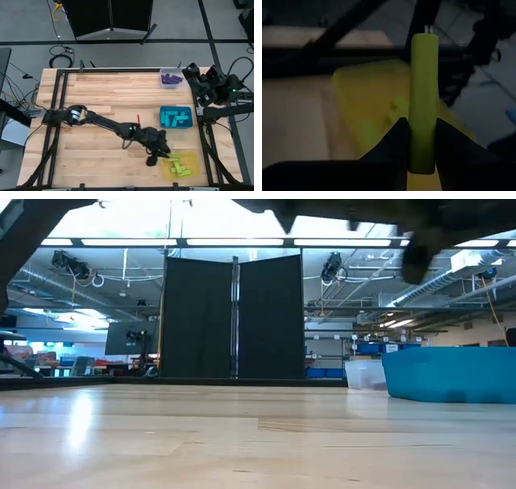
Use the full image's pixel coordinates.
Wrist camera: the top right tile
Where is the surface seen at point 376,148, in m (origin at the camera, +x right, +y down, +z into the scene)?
(-0.005, 0.021, 0.067)

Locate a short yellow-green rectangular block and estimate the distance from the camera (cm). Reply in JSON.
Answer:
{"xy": [423, 101], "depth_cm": 8.6}

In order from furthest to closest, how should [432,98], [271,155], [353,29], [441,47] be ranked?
[441,47]
[353,29]
[271,155]
[432,98]

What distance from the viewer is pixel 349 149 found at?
0.235 meters

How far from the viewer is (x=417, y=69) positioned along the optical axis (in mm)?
90

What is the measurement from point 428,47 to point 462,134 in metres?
0.048

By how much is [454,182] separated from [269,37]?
43.1 cm

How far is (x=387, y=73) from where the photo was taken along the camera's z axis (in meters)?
0.287

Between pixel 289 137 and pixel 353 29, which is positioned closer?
pixel 289 137

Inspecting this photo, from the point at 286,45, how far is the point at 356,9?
0.160 meters

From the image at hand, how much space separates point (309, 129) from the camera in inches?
9.75

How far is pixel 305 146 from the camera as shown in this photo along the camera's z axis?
22.9cm

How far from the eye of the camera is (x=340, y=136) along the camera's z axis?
24.8 cm

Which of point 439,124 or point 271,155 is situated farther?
point 271,155

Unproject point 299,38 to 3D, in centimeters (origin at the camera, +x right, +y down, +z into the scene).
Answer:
(-19.0, -12.2, 38.5)

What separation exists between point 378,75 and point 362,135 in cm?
10.7

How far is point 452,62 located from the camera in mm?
429

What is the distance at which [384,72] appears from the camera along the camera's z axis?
11.26 inches
